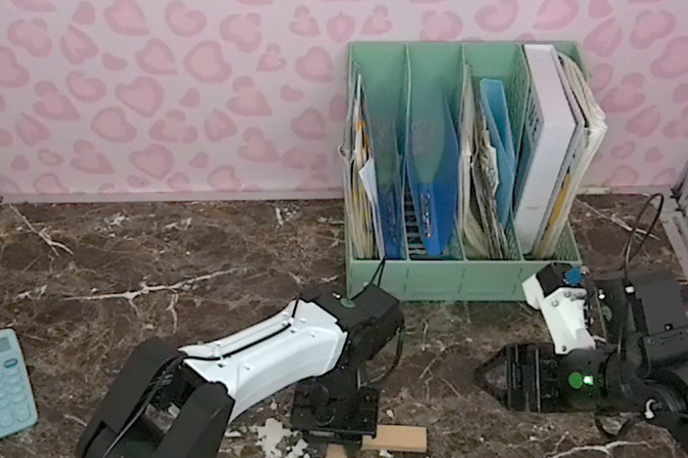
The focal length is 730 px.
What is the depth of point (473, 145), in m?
0.972
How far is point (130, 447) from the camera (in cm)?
56.4
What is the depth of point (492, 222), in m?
1.031
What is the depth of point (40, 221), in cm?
121.1
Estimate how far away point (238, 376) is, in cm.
58.5
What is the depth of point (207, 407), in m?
0.542
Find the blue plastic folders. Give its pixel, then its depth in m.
(424, 207), 1.185 m
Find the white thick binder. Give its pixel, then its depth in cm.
(545, 212), 106.3 cm
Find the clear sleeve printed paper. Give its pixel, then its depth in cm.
(367, 67), 106.6 cm
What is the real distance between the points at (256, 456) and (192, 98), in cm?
54.7
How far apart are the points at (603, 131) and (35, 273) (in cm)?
85.2
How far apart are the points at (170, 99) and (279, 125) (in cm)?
17.4
